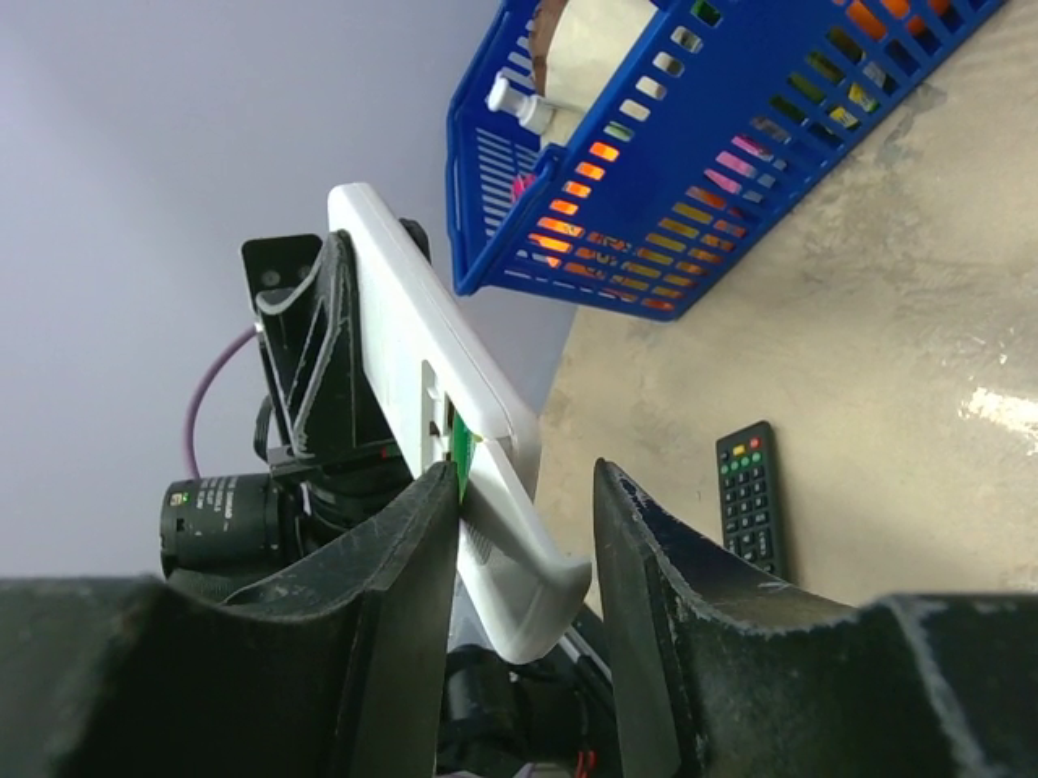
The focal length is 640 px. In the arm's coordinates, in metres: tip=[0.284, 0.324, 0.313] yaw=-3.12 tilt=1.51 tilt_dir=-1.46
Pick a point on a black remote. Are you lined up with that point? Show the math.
Black remote: at (748, 462)
Where the gripper would land if it went straight down: (525, 475)
Error right in the image ≈ -0.146 m (measured parallel to the ground, though from here the point appears right of the landing spot)
Error up in the image ≈ 0.142 m
Image right, in the arm's axes = (cos(yaw), sin(yaw)) = (cos(-3.12), sin(-3.12)) = (-1.000, -0.022)
Image up, in the arm's axes = (-sin(yaw), cos(yaw)) = (0.022, -1.000)
Move = error right · image right + error up · image up = -0.146 · (-1.000, -0.022) + 0.142 · (0.022, -1.000) = (0.149, -0.139) m
New position = tip + move = (0.284, 0.324) + (0.149, -0.139) = (0.433, 0.185) m
Distance to move = √(0.149² + (-0.139)²) = 0.204 m
Lined up (within 0.02 m)? 0.204 ≥ 0.02, so no
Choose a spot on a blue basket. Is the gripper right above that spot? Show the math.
Blue basket: at (737, 101)
Where the gripper would land if it went straight down: (525, 475)
Error right in the image ≈ -0.013 m (measured parallel to the ground, though from here the point appears right of the landing spot)
Error up in the image ≈ 0.310 m
Image right, in the arm's axes = (cos(yaw), sin(yaw)) = (cos(-3.12), sin(-3.12)) = (-1.000, -0.022)
Image up, in the arm's axes = (-sin(yaw), cos(yaw)) = (0.022, -1.000)
Move = error right · image right + error up · image up = -0.013 · (-1.000, -0.022) + 0.310 · (0.022, -1.000) = (0.020, -0.310) m
New position = tip + move = (0.284, 0.324) + (0.020, -0.310) = (0.304, 0.014) m
Distance to move = √(0.020² + (-0.310)²) = 0.311 m
Lined up (within 0.02 m)? 0.311 ≥ 0.02, so no
